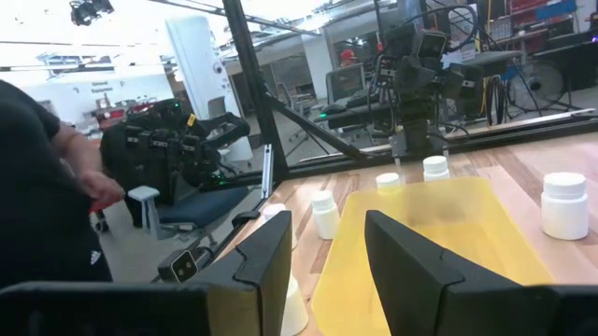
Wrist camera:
From the tips of the fingers, how far is it to the yellow basket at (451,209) in centimeters? Round it. Answer: Roughly 39 cm
From the tips of the fingers, how far is it to the white bottle at (565,211) in centimeters? Round it. Answer: Roughly 36 cm
